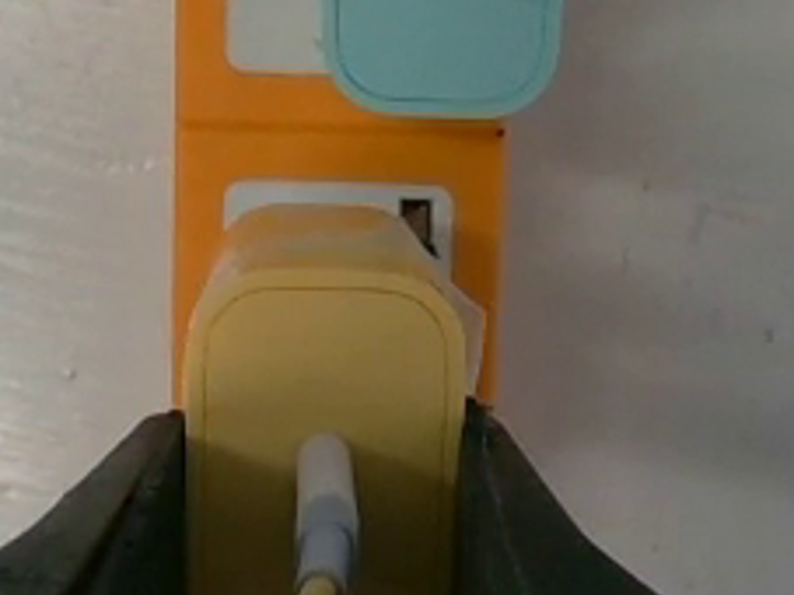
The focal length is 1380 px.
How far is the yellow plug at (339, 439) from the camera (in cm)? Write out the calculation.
Actual span: about 2.7 cm
Edge pixels: (190, 439), (459, 439)
Span in pixels = 459 - 190 = 269 px
Depth = focal length * actual span / span in pixels = 1380 * 2.7 / 269 = 13.9 cm
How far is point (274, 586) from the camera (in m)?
0.104
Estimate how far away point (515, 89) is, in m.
0.160
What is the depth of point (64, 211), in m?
0.234
